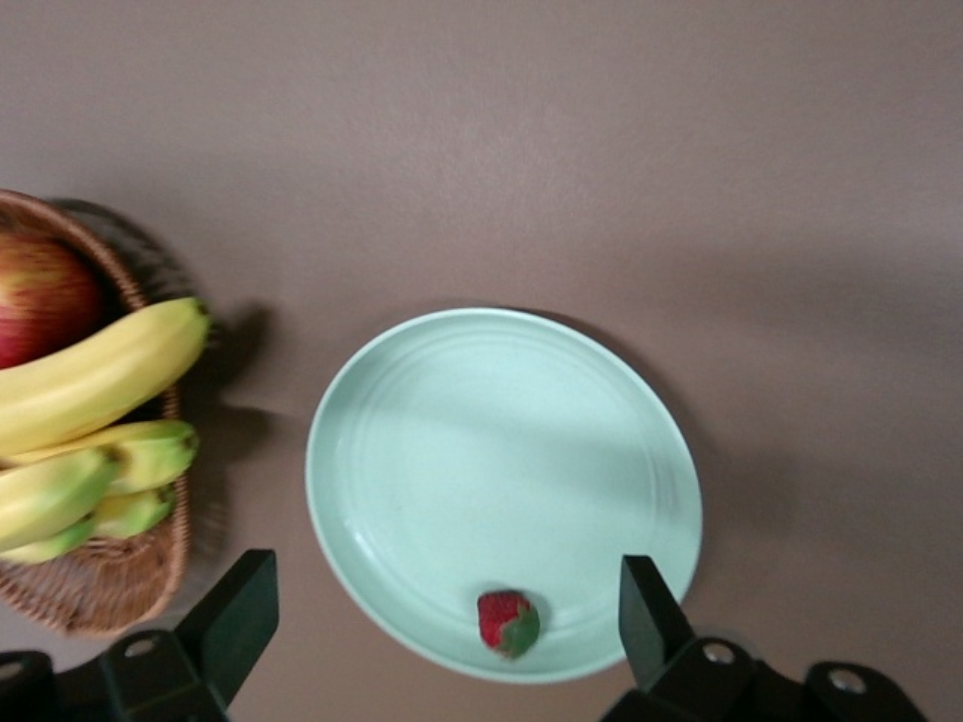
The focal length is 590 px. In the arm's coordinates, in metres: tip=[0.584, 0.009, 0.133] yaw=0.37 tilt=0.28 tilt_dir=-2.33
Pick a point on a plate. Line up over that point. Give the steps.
Plate: pixel (497, 452)
Spot straight below the gripper: (534, 435)
Offset right in the image ≈ -0.020 m
Offset up in the image ≈ -0.010 m
Image right, in the arm's axes = (cos(yaw), sin(yaw)) = (cos(0.37), sin(0.37)) = (0.932, 0.362)
Image up, in the arm's axes = (-sin(yaw), cos(yaw)) = (-0.362, 0.932)
Move = offset right × image right + offset up × image up = -0.020 × (0.932, 0.362) + (-0.010) × (-0.362, 0.932) = (-0.015, -0.017) m
Target = tip + move = (0.584, 0.009) + (-0.015, -0.017) = (0.569, -0.008) m
Length of the move = √((-0.015)² + (-0.017)²) = 0.023 m
Already lined up (within 0.02 m)? 0.023 ≥ 0.02, so no
